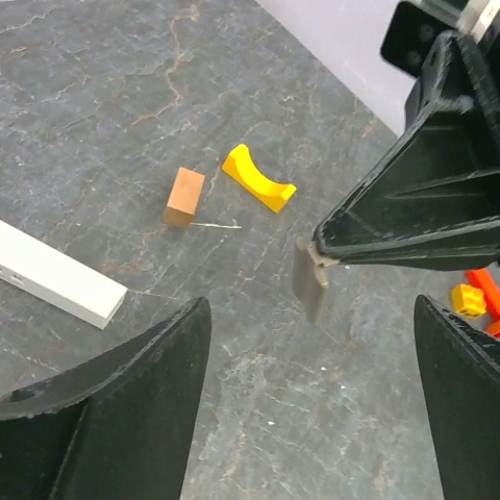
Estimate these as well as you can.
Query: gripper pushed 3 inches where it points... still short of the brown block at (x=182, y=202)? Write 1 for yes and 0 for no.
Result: 1
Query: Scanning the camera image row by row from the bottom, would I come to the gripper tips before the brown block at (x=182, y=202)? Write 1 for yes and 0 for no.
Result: 1
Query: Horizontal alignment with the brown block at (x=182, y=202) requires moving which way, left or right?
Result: left
